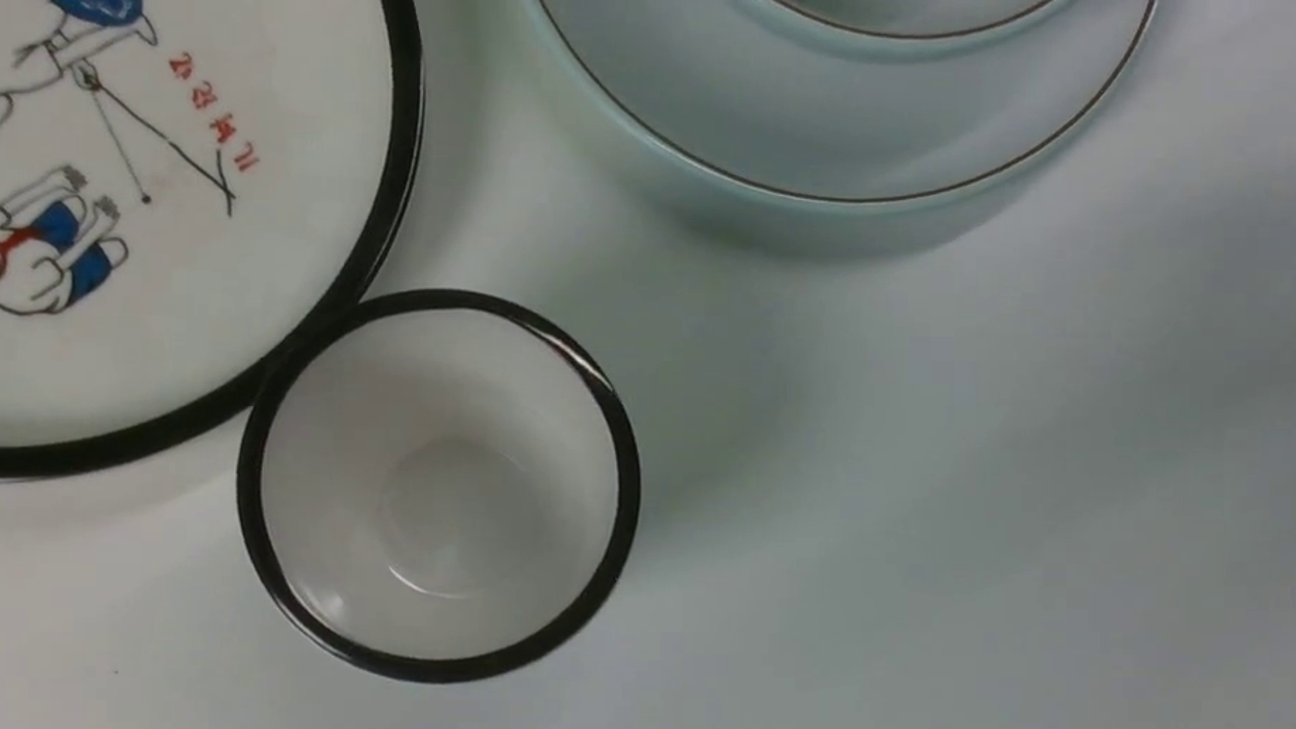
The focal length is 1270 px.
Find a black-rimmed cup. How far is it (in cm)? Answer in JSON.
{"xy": [437, 449], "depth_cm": 31.4}
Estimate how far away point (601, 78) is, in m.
0.324
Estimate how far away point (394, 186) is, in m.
0.310
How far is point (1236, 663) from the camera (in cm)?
34.6
